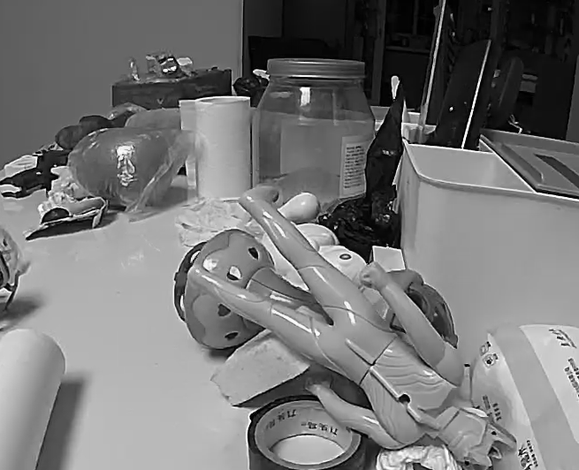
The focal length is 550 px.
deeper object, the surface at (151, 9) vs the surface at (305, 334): the surface at (151, 9)
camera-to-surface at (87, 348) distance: 30 cm
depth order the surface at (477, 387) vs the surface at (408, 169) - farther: the surface at (408, 169)
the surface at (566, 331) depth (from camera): 23 cm
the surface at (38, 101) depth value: 305 cm
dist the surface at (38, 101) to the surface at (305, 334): 336 cm
